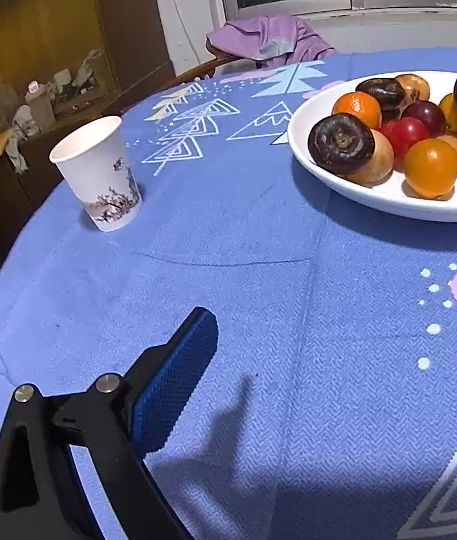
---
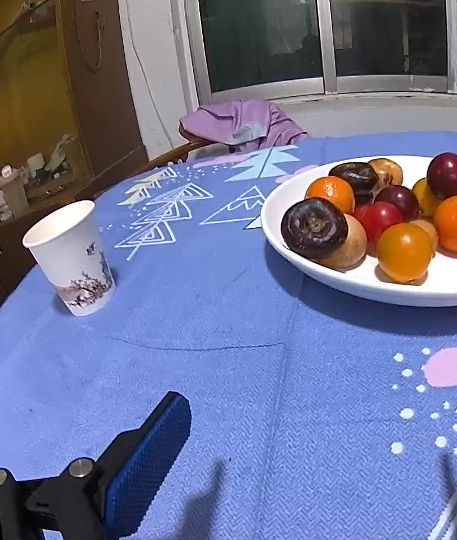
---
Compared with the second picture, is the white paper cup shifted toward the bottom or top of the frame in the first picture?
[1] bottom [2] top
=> [2] top
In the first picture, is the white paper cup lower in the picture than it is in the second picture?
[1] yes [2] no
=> [2] no
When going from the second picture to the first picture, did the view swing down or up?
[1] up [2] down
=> [2] down
